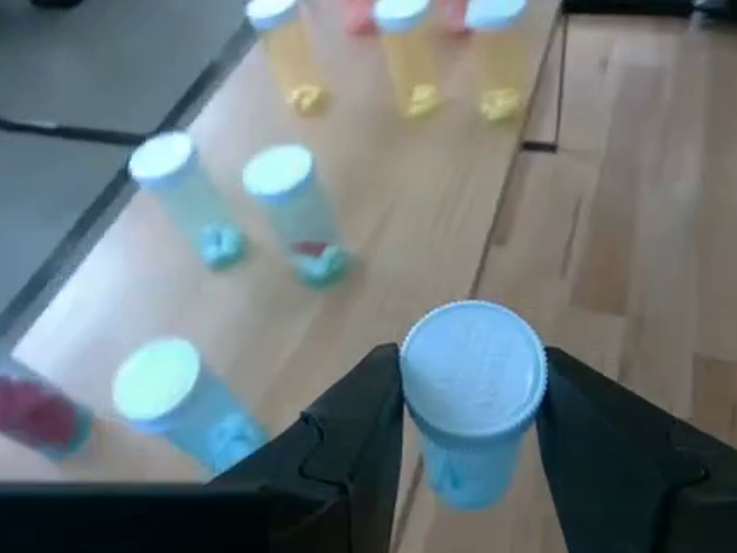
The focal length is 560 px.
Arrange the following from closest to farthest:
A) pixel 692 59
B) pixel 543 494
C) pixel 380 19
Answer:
pixel 380 19 → pixel 543 494 → pixel 692 59

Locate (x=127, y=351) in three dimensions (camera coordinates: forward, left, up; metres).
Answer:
(0.256, 0.104, -0.032)

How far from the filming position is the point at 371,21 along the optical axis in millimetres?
368

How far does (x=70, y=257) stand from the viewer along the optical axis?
5.991 feet

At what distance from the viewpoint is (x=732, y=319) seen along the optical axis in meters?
0.345

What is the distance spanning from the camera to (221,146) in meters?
0.328

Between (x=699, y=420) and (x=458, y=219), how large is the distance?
0.657 feet

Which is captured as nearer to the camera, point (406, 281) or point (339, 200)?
point (406, 281)

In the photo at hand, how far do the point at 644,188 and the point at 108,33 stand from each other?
284.3cm

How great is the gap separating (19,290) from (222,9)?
153.8 cm

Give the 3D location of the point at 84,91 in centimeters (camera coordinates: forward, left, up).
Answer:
(241.8, 115.5, 76.1)

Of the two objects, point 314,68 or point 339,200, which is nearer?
point 339,200

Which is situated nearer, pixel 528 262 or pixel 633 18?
pixel 528 262

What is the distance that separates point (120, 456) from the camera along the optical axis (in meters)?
0.226

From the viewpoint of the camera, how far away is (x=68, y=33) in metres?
2.754

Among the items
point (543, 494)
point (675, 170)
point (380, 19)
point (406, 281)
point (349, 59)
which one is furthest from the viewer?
point (675, 170)

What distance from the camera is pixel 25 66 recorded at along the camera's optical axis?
264.7cm

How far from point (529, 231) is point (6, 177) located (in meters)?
2.260

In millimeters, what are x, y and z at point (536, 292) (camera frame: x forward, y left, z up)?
(393, -121, -11)

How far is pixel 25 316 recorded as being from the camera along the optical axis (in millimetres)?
1721

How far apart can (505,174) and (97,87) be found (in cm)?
253.9

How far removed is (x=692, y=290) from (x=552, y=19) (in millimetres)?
203

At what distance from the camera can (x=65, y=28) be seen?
279.9 centimetres
